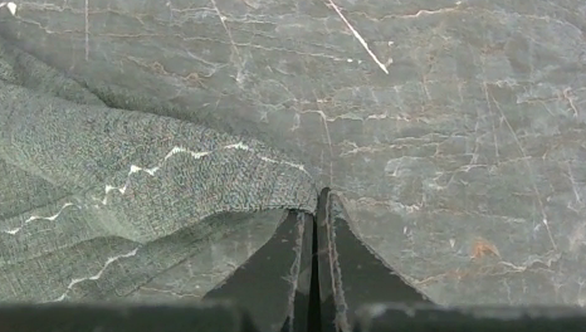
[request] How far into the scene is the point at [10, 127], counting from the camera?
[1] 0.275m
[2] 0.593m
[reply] 1
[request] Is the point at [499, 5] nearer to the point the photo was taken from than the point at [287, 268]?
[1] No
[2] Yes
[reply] 1
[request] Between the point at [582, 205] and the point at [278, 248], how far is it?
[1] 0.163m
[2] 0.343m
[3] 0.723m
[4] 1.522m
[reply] 2
